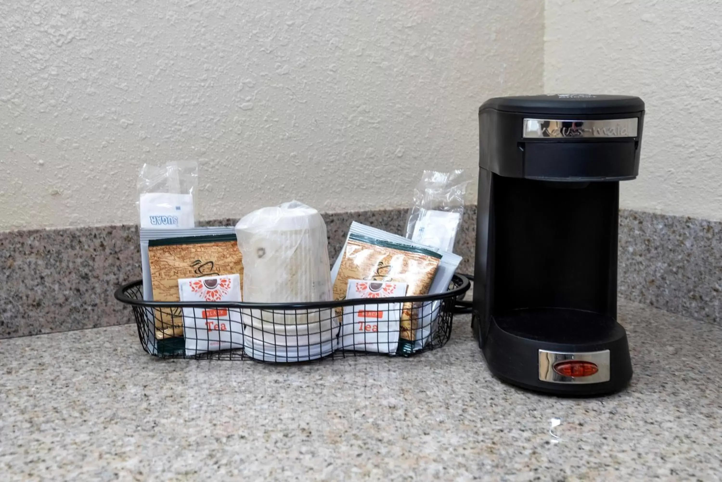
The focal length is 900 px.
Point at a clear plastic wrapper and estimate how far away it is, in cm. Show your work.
Position in the image: (286, 280)
Edge pixels: (280, 205), (293, 358)
Size in the image = sqrt((293 - 280)^2 + (358 - 205)^2) = 154 px
True size: about 12.4 cm
Distance from the camera = focal length * true size / size in the image = 900 * 12.4 / 154 = 72.5 cm
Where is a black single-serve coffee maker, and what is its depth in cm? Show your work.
Position in the image: (552, 239)
Edge pixels: (548, 391), (557, 96)
Size in the image = sqrt((557 - 548)^2 + (391 - 96)^2) = 295 px
True size: about 23.4 cm
Distance from the camera = focal length * true size / size in the image = 900 * 23.4 / 295 = 71.4 cm
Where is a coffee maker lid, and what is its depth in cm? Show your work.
Position in the image: (565, 104)
Edge pixels: (481, 104), (643, 104)
Size in the image = 643 - 481 = 162 px
True size: about 11.8 cm
Distance from the camera = focal length * true size / size in the image = 900 * 11.8 / 162 = 65.6 cm
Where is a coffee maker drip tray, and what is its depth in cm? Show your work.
Position in the image: (559, 326)
Edge pixels: (494, 321), (623, 331)
Size in the image = sqrt((623 - 494)^2 + (331 - 321)^2) = 129 px
True size: about 10.2 cm
Distance from the camera = focal length * true size / size in the image = 900 * 10.2 / 129 = 71.2 cm
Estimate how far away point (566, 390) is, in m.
0.669
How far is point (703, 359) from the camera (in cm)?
73.6
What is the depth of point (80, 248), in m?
0.821
